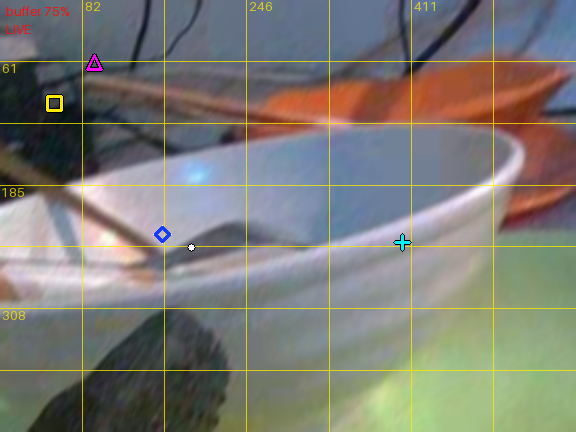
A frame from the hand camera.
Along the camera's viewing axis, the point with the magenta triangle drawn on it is 26.6 inches out.
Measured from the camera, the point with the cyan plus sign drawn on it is 5.5 inches away.
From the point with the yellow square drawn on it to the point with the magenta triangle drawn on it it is 2.5 inches.
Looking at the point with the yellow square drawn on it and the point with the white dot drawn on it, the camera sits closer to the point with the white dot drawn on it.
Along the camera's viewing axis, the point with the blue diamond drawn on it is 10.2 inches out.
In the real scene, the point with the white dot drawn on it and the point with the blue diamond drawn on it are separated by 1.7 inches, point to point.
